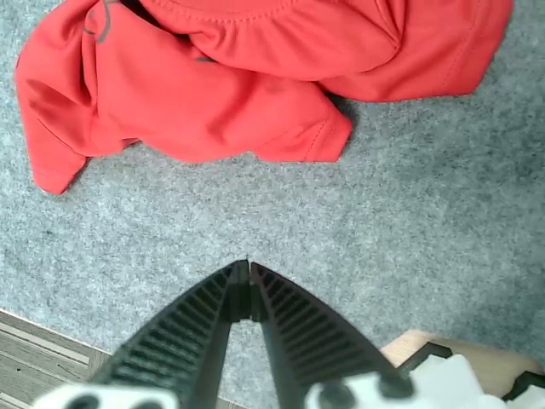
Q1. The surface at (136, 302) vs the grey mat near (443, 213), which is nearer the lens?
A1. the grey mat near (443, 213)

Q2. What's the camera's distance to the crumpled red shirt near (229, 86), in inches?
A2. 7.9 inches

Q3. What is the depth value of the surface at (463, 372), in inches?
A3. 7.8 inches

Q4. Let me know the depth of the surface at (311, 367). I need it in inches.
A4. 3.3 inches

